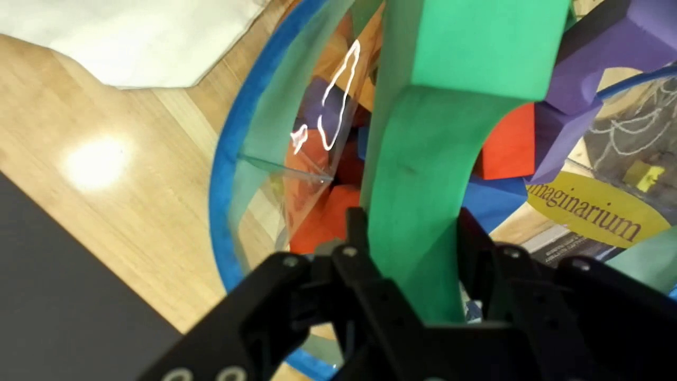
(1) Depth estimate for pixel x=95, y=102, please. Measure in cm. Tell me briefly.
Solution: Roughly 39.1 cm from the viewpoint.
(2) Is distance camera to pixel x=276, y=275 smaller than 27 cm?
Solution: yes
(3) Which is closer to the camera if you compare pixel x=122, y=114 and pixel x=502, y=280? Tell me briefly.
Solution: Pixel x=502, y=280 is in front.
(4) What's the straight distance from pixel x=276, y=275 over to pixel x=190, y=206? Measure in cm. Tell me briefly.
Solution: Looks like 37.7 cm.
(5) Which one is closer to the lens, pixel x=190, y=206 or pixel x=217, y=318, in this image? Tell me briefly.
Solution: Going with pixel x=217, y=318.
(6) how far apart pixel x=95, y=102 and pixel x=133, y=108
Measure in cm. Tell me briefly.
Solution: I get 3.4 cm.
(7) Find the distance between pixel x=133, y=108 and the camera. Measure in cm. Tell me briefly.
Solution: The depth is 39.9 cm.
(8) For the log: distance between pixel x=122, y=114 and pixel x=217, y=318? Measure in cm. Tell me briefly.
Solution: Roughly 38.0 cm in a straight line.
